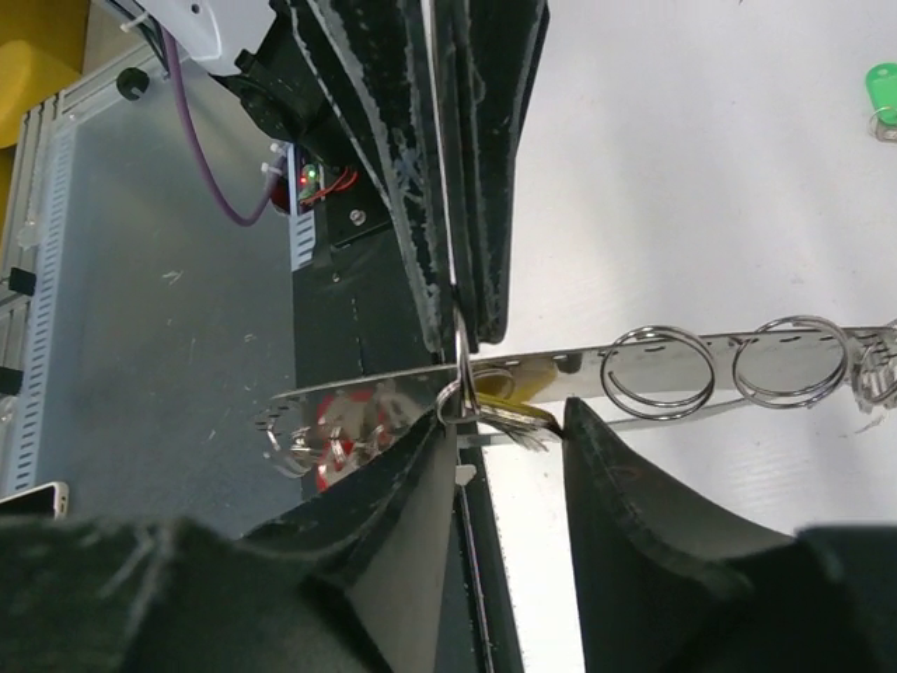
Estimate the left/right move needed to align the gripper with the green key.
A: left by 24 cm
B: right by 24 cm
B: right by 24 cm
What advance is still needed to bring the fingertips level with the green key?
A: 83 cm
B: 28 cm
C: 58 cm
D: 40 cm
B: 28 cm
